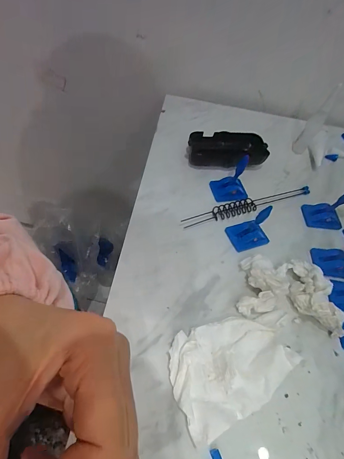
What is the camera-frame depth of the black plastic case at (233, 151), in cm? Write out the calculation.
Edges: (187, 150), (268, 150)
Physical span across the view ~ 11.7 cm
Apparent span = 268 - 187 = 81 px
Focal length ~ 270 px
Depth = focal length * physical span / apparent span = 270 * 11.7 / 81 = 39.0 cm
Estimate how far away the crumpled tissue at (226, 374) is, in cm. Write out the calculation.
Edges: (189, 435), (299, 355)
Physical span across the view ~ 12.2 cm
Apparent span = sqrt((299 - 189)**2 + (435 - 355)**2) = 136 px
Depth = focal length * physical span / apparent span = 270 * 12.2 / 136 = 24.2 cm
